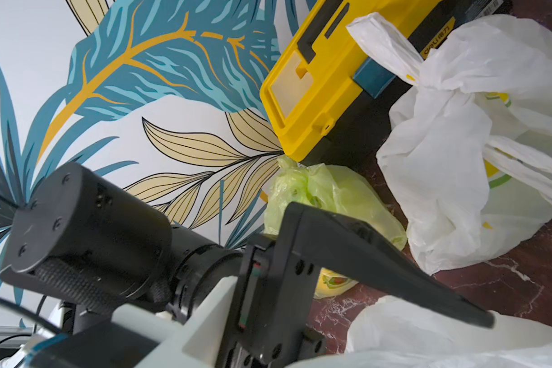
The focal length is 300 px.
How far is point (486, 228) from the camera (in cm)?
33.1
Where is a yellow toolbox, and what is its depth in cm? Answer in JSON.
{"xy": [329, 94], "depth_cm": 43.8}
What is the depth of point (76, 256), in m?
0.150
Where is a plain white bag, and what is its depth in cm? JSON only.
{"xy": [513, 99], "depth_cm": 28.8}
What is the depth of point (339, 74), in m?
0.422
